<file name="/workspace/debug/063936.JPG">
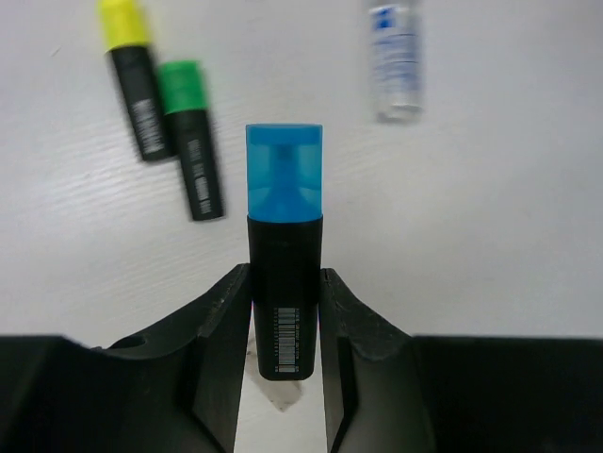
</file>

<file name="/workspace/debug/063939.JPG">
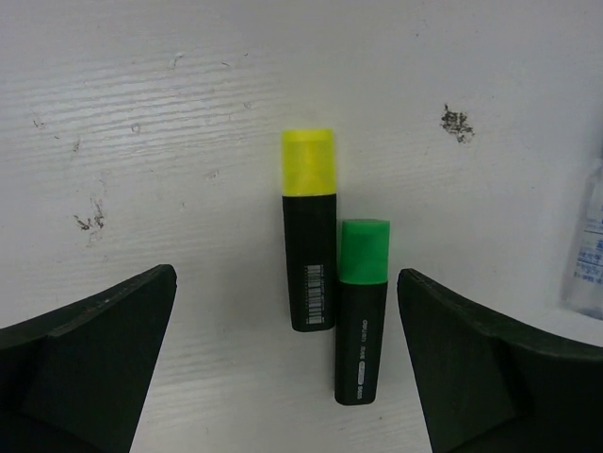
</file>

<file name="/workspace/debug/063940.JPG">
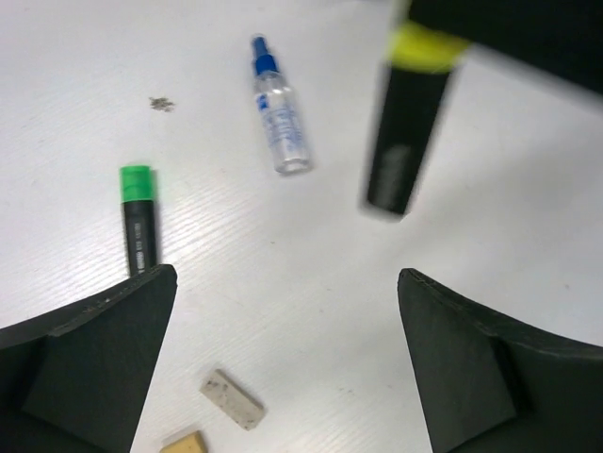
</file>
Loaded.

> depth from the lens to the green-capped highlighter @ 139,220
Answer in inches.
12.5 inches
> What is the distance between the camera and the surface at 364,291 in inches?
13.1 inches
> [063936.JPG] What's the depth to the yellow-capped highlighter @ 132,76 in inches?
9.2 inches
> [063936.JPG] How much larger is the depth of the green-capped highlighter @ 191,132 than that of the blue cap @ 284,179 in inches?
4.6 inches
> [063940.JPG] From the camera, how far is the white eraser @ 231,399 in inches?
12.0 inches
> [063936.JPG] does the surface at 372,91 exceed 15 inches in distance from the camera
no
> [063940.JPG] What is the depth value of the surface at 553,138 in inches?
14.3 inches
